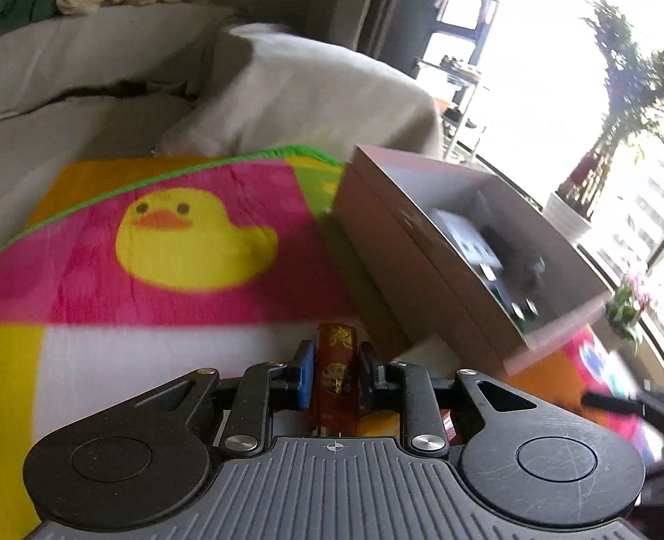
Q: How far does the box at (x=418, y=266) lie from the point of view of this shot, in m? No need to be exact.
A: 0.19 m.
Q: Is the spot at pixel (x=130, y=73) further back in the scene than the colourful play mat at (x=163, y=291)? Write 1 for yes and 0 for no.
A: 1
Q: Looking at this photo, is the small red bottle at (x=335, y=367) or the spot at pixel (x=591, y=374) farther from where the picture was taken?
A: The spot at pixel (x=591, y=374).
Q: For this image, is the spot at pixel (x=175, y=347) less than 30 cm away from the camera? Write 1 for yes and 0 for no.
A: 1
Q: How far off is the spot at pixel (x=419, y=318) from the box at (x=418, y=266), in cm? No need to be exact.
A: 3 cm.
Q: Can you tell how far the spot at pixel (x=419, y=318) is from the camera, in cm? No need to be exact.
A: 19 cm.
